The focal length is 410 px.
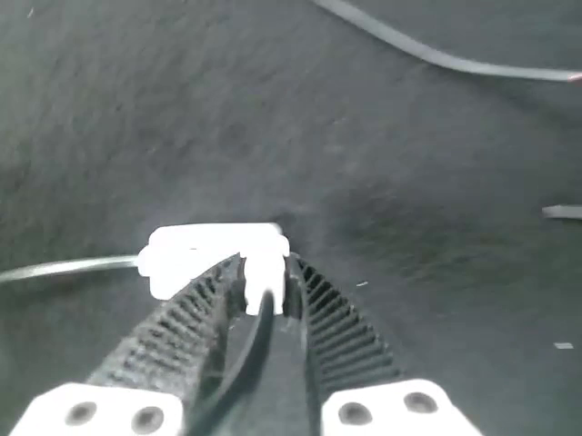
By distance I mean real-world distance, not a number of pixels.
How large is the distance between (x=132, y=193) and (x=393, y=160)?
0.365ft

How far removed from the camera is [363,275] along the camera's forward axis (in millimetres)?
165

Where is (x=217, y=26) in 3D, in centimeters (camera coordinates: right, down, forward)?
(-2.9, -7.9, 17.6)

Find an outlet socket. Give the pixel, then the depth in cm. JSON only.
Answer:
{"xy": [205, 251], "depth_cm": 14.0}

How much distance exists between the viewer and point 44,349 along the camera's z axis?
186 millimetres

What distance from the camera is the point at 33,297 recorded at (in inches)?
7.37

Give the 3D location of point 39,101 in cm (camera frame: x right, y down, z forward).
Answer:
(-11.2, -5.0, 18.8)

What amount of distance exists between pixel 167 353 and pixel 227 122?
0.110 meters

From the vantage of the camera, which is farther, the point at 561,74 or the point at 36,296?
the point at 36,296

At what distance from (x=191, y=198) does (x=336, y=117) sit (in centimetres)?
7.0

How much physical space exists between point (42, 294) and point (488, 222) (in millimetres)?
192

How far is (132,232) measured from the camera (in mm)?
180

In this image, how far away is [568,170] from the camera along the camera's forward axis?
154 millimetres

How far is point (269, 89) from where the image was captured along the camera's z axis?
6.77 inches

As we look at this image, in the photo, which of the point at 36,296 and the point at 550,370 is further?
the point at 36,296

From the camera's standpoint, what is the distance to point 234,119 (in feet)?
0.571

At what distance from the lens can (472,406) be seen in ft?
0.517
